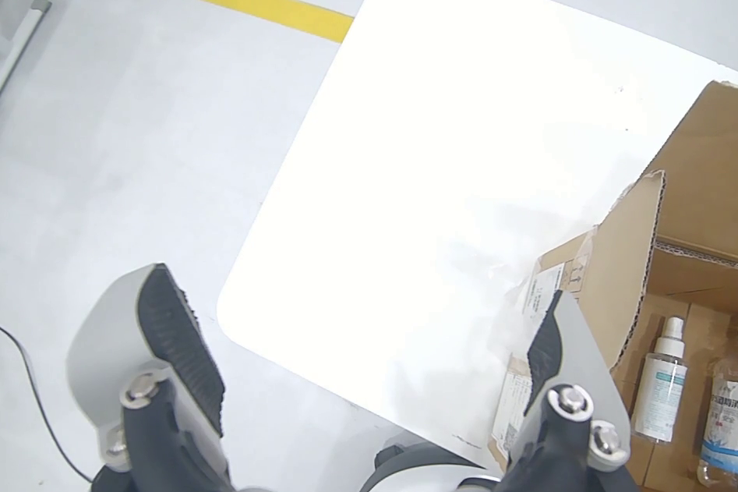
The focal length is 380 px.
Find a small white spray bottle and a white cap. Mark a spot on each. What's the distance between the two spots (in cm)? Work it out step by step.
Small white spray bottle: at (662, 380), depth ≈ 38.8 cm
White cap: at (669, 342), depth ≈ 39.7 cm
Gap across the image ≈ 4.1 cm
Depth gap = 39.7 − 38.8 = 0.9 cm
Distance = √(gap across the image² + depth gap²) = √(4.1² + 0.9²) = 4.2 cm
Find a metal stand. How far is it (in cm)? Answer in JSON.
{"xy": [11, 48], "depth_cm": 124.5}
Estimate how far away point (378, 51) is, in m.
0.502
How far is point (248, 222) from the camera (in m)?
1.127
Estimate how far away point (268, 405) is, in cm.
104.1
